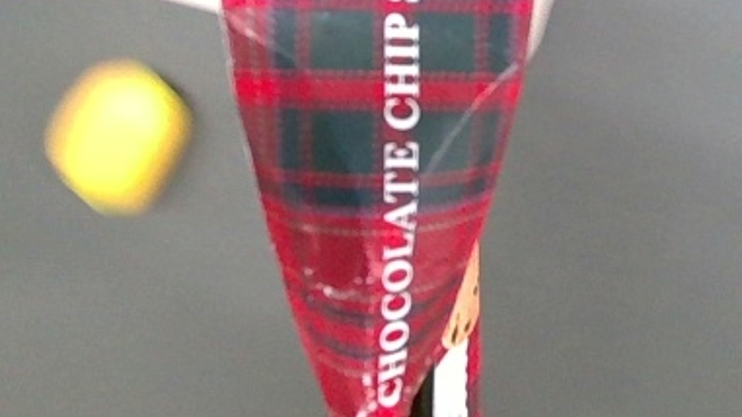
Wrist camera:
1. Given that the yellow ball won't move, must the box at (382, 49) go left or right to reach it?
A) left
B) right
A)
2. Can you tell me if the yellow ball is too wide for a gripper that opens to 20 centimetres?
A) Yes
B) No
B)
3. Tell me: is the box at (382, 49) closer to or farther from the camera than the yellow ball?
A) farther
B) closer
B)
